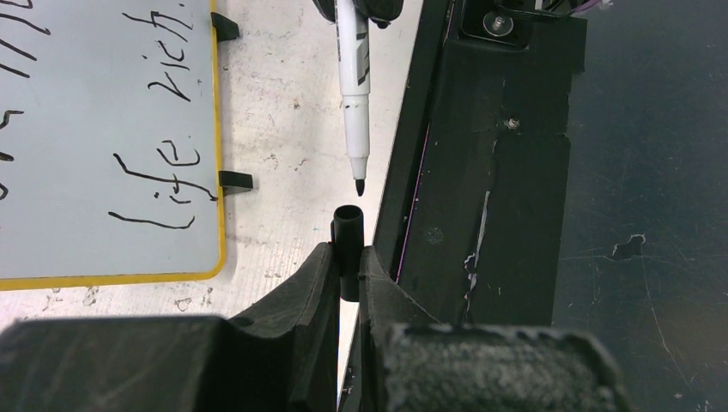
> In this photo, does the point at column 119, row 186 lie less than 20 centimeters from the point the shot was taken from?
no
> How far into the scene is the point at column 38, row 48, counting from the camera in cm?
I'd estimate 21.8 centimeters.
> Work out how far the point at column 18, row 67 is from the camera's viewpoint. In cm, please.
I'd say 20.7 centimeters.
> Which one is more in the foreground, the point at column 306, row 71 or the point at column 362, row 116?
I'd say the point at column 362, row 116.
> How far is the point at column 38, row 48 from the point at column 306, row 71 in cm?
Around 20.5 centimeters, point to point.
